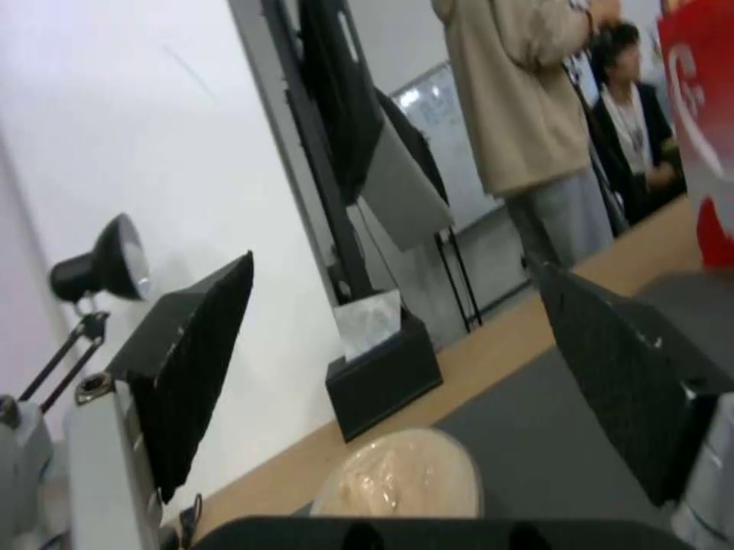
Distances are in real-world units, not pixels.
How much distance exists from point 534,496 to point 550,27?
45.47 inches

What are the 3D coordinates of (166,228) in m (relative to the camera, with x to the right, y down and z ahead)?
(-0.437, -0.081, 0.810)

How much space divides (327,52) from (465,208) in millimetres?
2181

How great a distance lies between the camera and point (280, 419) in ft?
2.706

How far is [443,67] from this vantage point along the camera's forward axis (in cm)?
282.3

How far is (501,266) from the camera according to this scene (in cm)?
294.2

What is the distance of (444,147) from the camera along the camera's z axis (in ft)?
9.255

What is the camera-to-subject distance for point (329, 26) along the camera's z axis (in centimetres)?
79.3

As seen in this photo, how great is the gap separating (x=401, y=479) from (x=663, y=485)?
33.2cm

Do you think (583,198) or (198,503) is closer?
(198,503)

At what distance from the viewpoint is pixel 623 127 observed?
2.142m

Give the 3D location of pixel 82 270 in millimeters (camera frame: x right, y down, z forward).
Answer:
(-488, -9, 634)

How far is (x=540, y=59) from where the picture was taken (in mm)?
1163

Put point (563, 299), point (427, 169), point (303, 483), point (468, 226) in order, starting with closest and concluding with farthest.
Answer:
1. point (563, 299)
2. point (303, 483)
3. point (427, 169)
4. point (468, 226)

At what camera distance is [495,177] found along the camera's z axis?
1.331 m

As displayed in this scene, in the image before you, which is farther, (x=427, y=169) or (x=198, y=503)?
(x=427, y=169)

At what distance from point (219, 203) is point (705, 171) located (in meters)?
0.842

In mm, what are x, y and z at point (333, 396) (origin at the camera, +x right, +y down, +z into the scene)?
(-56, 159, 663)

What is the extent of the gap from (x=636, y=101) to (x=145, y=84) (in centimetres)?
250.1

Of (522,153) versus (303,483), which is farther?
(522,153)

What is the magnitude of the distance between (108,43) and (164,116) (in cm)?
16.8

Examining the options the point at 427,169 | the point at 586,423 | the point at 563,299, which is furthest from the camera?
the point at 427,169

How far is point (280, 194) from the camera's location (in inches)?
32.48
